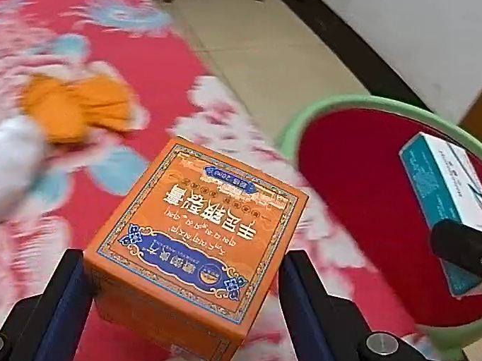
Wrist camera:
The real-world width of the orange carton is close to 4.4 cm.
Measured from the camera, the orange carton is 10.5 cm away.
